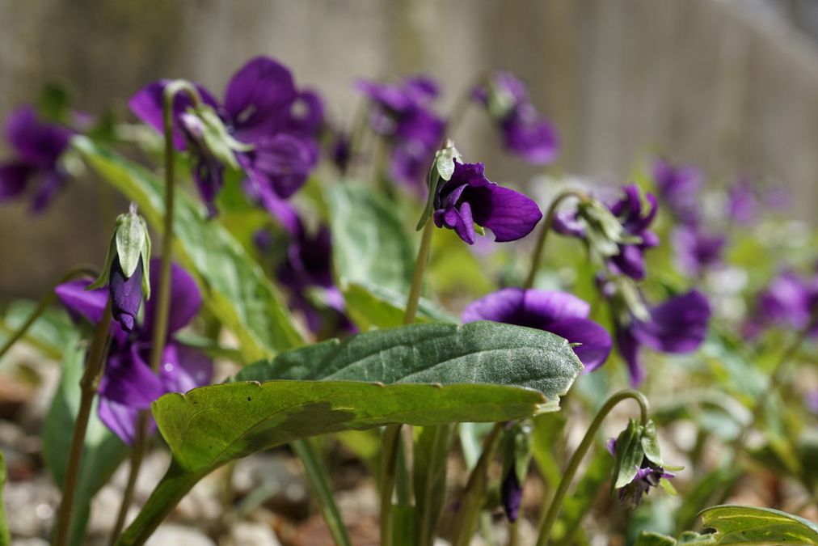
Question: How far into the scene is the spot at x=335, y=399, counting from the camera in cm? Write numbers in words.
Answer: eighteen centimetres

Question: How far into the scene is the spot at x=250, y=91, counting from the camera in cm? Write numbers in words.
Answer: twenty-three centimetres

Question: How far into the scene is the curved flower stem seen at x=161, y=281, counting from the camera in cm? Write numbers in words.
Answer: twenty-one centimetres

Question: How far into the scene is the blurred purple flower seen at x=136, y=351, counting from the camera in cm? Write numbers in words.
Answer: twenty-one centimetres

Question: How far into the scene is the large green leaf seen at x=358, y=396, counting from the camera in cm? Write numbers in words.
Answer: eighteen centimetres

Question: How far into the scene is the spot at x=239, y=271, counting from the camera in cm? Write numbers in words.
Answer: twenty-five centimetres

Question: Is distance camera to the spot at x=202, y=404 smaller than 8 centimetres? Yes or no?
Answer: no

